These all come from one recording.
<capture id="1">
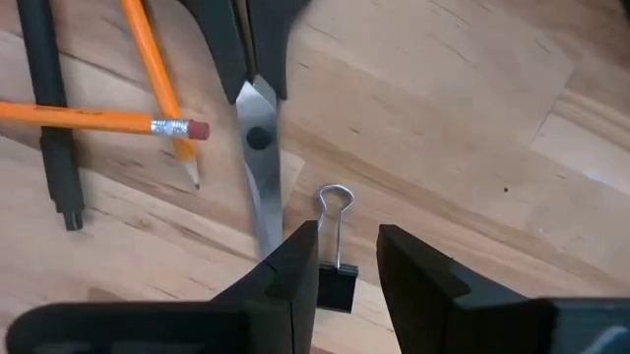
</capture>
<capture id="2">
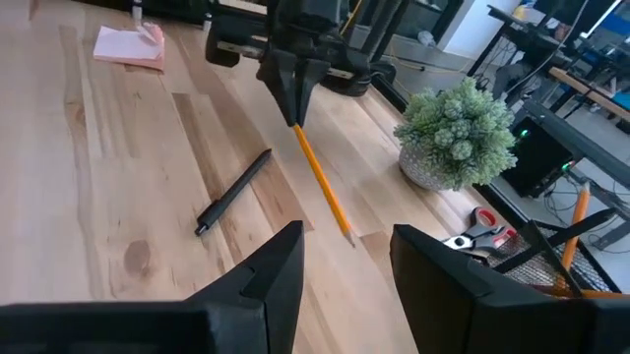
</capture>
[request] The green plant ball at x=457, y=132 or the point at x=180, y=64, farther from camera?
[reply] the point at x=180, y=64
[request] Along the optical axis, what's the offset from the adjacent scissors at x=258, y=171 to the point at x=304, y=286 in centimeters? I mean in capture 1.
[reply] approx. -6.9 cm
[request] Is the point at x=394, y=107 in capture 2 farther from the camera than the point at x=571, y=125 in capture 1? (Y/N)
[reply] Y
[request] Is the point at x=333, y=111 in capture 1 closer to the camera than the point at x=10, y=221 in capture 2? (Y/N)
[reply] Y
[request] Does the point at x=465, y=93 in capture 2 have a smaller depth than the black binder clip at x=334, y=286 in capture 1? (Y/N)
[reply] N
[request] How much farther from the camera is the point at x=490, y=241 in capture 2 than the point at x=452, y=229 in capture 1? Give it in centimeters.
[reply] 25.5 cm
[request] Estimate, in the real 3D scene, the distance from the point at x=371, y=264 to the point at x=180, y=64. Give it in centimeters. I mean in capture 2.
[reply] approx. 36.5 cm
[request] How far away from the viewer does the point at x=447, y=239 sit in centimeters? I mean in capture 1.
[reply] approx. 14.9 cm
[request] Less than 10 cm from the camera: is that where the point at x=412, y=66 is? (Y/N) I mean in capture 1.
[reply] N
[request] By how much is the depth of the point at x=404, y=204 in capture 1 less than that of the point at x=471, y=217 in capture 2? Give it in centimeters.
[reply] 29.5 cm
